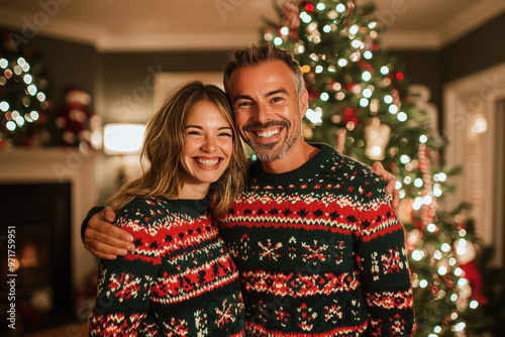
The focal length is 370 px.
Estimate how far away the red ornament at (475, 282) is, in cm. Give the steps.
Edges: (467, 262), (483, 305)
Actual size ≈ 34.2 cm
Apparent size = √((483 - 467)² + (305 - 262)²) = 46 px
Distance = focal length × actual size / apparent size = 370 × 34.2 / 46 = 275.1 cm
